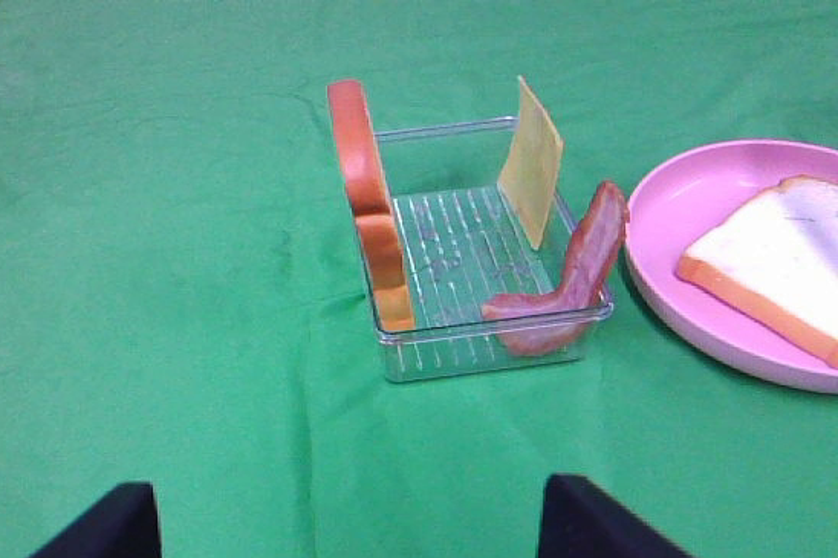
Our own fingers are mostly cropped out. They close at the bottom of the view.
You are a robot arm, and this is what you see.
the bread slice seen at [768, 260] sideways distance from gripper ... Right 25.8 centimeters.
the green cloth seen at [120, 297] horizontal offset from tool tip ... Left 14.5 centimeters.
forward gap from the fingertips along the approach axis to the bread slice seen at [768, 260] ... 33.7 centimeters.
